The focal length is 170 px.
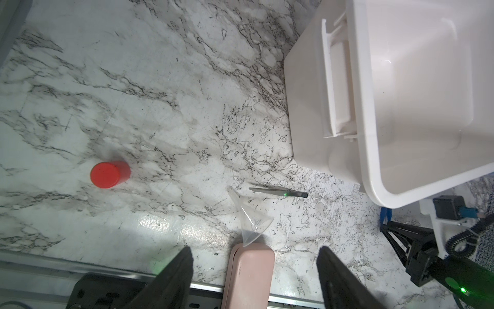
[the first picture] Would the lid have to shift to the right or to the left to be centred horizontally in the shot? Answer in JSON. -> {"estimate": "right"}
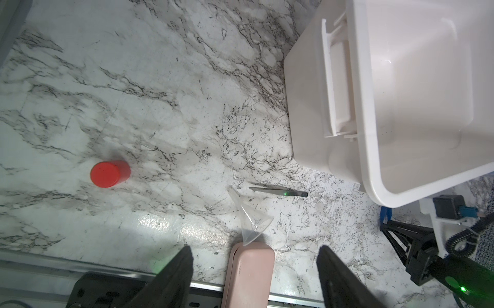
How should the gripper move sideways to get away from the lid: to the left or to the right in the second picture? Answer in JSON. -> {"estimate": "right"}
